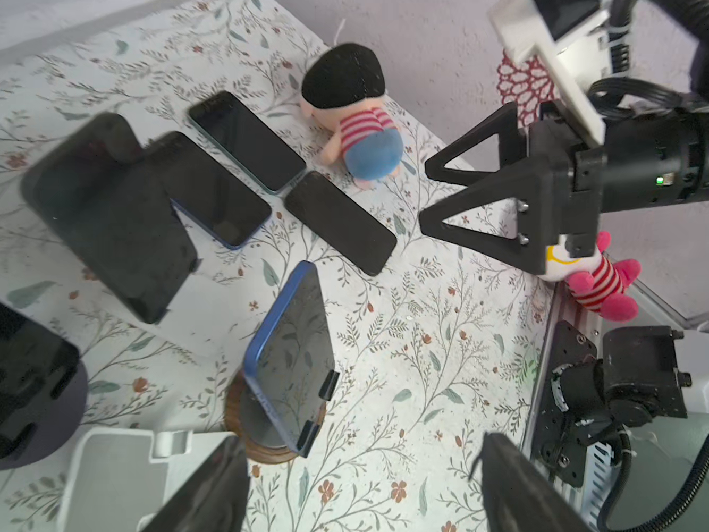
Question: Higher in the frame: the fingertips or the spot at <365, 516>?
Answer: In the frame, the fingertips appear higher than the spot at <365, 516>.

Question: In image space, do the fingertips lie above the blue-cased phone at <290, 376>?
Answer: No.

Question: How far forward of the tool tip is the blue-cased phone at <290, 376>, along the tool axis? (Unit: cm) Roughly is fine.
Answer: Roughly 11 cm ahead of the tips.

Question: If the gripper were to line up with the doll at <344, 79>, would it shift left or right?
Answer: Left, I think.

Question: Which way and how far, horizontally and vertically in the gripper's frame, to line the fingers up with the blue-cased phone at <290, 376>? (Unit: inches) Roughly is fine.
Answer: It's 2 in to the left and 3 in down in the gripper's frame.

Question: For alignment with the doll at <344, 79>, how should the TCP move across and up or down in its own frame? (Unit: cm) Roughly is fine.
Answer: In the gripper's frame, pointing the fingers straight at the doll at <344, 79> calls for a shift of 3 cm to the left and 7 cm up.

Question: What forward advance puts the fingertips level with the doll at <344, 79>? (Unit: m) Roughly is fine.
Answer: That'd be 0.44 m.

